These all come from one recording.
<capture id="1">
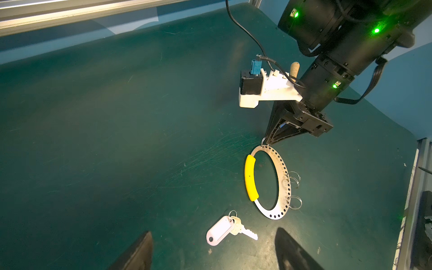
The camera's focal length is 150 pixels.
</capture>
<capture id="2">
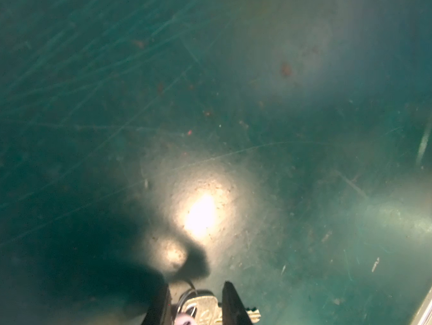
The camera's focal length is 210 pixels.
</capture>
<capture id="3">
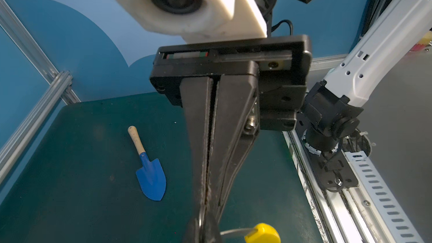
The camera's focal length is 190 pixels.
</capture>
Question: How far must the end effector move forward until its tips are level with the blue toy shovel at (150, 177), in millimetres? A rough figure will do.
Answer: 276

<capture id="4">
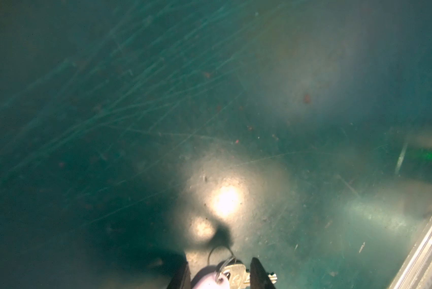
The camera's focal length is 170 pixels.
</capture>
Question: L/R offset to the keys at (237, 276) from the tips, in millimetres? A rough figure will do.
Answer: right 12

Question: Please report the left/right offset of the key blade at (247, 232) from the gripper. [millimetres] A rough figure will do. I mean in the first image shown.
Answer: right 60

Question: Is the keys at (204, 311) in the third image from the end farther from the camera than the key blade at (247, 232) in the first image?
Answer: No.

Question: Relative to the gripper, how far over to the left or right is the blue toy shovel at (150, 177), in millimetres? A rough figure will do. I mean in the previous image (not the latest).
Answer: left 108

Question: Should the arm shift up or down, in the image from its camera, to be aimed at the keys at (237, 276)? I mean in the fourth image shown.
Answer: down

